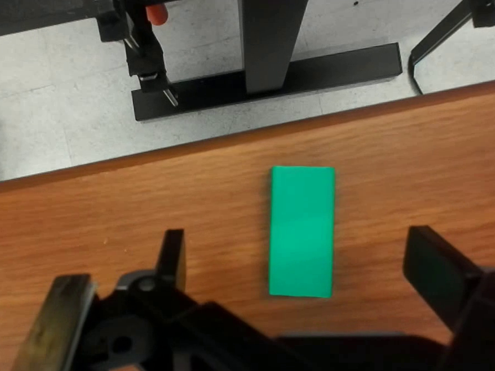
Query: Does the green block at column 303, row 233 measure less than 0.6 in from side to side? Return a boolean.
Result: false
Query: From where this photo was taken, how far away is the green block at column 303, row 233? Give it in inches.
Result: 7.9 in
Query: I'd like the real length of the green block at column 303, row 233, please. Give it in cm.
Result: 6.5 cm
